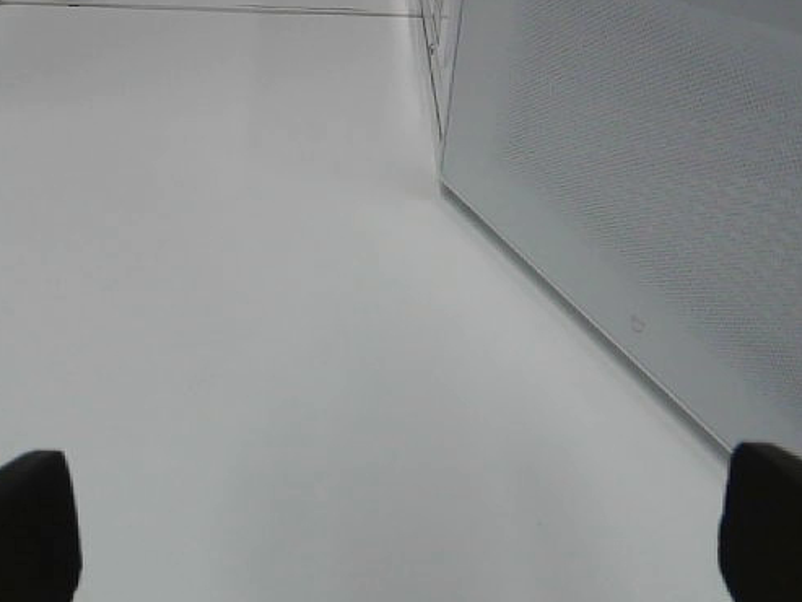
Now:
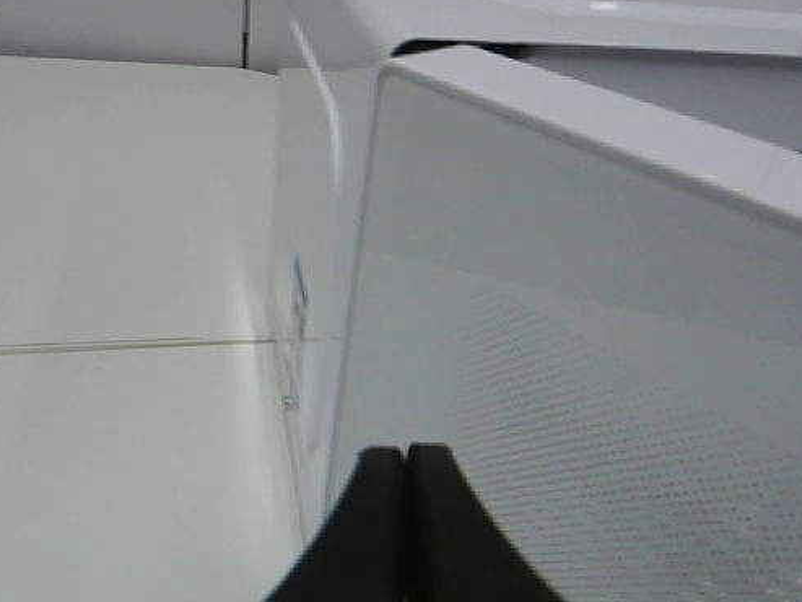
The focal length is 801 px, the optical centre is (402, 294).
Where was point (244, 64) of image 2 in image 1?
out of view
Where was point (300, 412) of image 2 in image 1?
[439, 45]
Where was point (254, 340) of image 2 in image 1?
[408, 14]
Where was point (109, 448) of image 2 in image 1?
[313, 72]
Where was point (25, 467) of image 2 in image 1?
[262, 78]
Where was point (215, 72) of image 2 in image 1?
out of view
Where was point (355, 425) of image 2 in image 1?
[473, 10]
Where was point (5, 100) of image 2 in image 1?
out of view
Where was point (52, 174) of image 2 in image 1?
out of view
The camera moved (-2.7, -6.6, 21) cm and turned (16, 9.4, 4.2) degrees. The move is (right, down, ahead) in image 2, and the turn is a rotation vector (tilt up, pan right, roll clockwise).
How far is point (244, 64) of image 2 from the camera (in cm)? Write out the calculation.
Match in image 1: out of view, so can't triangulate
Estimated depth ≈ 92.3 cm
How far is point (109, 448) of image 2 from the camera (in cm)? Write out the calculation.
Match in image 1: (313, 72)
Lens distortion: small
With the camera's turn undone = (313, 72) rotated by (-16, -9.4, -4.2) degrees = (173, 310)
Parallax in y = 310 − 448 = -138 px
Pixels from centre = 310 − 294 = 16 px
Depth = (focal length × move down − pixels from centre × move ahead) / parallax = (801 × (-6.6) − 16 × 21) / (-138) = (-5286.6 − 336) / (-138) = -5622.6 / (-138) = 40.7 cm
